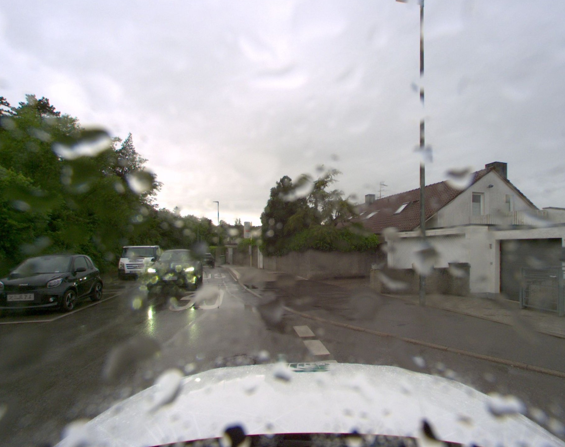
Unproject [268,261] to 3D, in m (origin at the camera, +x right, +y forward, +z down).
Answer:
(-0.92, 21.41, 2.67)

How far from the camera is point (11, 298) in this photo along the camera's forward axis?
25.2 ft

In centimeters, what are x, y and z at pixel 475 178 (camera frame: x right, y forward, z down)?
(1164, 1785, -262)

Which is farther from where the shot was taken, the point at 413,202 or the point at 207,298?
the point at 413,202

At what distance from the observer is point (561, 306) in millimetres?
6577

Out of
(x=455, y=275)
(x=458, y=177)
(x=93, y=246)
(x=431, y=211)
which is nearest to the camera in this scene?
(x=455, y=275)

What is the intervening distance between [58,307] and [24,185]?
24.7 ft

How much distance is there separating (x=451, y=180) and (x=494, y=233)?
37.2 feet

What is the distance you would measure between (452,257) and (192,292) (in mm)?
10441

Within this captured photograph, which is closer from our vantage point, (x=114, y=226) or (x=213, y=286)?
(x=213, y=286)

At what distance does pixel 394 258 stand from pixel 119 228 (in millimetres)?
18399

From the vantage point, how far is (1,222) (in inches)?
442

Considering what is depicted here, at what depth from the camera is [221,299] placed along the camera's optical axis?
9693 mm

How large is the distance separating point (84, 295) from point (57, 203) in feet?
25.5

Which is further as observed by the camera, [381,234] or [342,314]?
[381,234]

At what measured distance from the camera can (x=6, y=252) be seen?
1154 centimetres

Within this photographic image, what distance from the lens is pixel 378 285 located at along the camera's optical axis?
33.6ft

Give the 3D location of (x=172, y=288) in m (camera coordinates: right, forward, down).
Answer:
(-4.24, 12.15, 2.56)

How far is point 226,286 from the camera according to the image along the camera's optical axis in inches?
512

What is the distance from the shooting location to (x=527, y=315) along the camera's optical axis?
6.28m

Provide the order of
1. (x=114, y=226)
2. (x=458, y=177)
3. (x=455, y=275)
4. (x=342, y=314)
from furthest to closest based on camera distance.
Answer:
(x=114, y=226), (x=458, y=177), (x=342, y=314), (x=455, y=275)

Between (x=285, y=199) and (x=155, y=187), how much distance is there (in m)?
21.1

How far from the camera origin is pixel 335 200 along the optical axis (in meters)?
15.8
